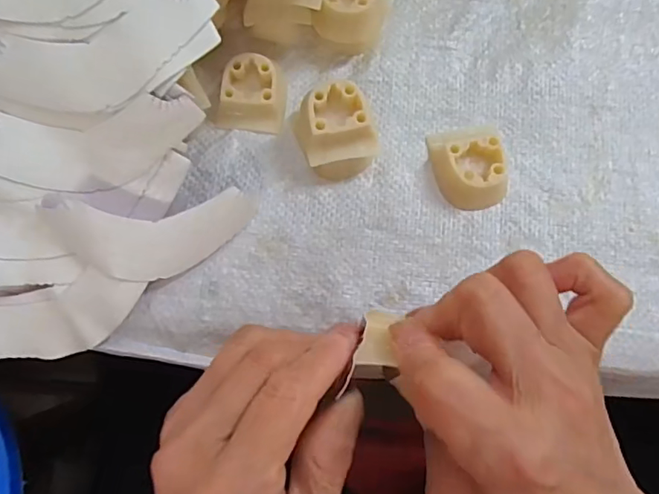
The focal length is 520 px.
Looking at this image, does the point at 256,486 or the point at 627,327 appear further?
the point at 627,327

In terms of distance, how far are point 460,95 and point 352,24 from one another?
75 millimetres

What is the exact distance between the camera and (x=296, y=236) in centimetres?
27.9

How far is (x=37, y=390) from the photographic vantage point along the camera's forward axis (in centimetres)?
84.9

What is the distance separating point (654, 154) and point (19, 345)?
0.357 metres

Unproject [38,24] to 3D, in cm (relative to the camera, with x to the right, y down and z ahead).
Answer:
(-13.2, -10.2, 22.3)

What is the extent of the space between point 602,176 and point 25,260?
30.8cm

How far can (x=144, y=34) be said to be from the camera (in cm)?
22.2

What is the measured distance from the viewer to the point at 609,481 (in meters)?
0.182

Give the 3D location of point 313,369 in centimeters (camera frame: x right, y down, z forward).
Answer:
(-0.6, 4.1, 18.0)

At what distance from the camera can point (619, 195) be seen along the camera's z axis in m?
0.288

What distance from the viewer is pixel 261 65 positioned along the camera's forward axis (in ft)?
0.925

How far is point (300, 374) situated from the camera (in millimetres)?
178

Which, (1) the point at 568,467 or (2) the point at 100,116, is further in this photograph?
(2) the point at 100,116

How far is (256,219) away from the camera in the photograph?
280 millimetres

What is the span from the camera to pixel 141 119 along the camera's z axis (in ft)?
0.764

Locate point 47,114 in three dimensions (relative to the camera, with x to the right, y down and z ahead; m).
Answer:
(-0.135, -0.064, 0.239)

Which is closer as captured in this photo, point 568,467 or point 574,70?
point 568,467

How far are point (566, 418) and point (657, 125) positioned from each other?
209 millimetres

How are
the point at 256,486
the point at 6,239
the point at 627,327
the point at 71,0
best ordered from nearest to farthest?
the point at 256,486, the point at 71,0, the point at 6,239, the point at 627,327

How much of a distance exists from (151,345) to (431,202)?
16.8cm

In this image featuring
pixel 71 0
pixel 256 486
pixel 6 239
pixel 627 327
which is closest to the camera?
pixel 256 486

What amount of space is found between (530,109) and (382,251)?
120mm
